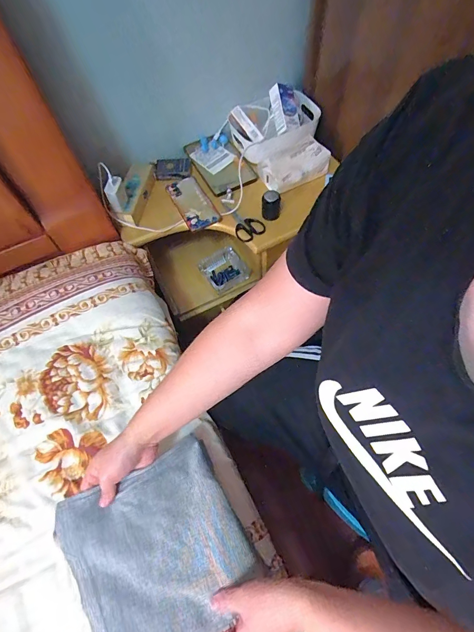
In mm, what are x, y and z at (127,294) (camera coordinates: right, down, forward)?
(-205, -41, 634)

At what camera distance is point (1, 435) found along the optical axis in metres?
0.537

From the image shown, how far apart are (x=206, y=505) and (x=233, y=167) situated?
2.416ft

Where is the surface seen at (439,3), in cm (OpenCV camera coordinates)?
(29.8, -46.1, 49.9)

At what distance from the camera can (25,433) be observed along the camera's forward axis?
53.7 centimetres

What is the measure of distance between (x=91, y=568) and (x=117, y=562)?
0.102 feet

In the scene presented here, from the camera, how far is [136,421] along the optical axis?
1.395ft

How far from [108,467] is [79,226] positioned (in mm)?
496

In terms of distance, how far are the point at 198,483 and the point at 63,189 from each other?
1.816 ft

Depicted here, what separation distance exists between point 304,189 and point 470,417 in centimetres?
67.9

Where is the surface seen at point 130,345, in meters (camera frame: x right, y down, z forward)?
(-0.187, 0.053, 0.598)

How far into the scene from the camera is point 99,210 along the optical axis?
2.311ft

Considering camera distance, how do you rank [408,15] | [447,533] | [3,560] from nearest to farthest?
[447,533] < [3,560] < [408,15]

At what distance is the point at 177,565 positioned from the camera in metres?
0.420

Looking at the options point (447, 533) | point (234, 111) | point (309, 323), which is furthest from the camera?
point (234, 111)

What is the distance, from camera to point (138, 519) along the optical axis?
0.438 metres

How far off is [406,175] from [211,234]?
0.666 m

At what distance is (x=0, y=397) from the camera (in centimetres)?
56.1

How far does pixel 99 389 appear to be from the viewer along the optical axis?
559 mm

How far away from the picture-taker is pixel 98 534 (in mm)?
425

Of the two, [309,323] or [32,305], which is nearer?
[309,323]

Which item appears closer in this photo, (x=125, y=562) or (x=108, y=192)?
(x=125, y=562)

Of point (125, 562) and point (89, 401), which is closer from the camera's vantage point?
point (125, 562)
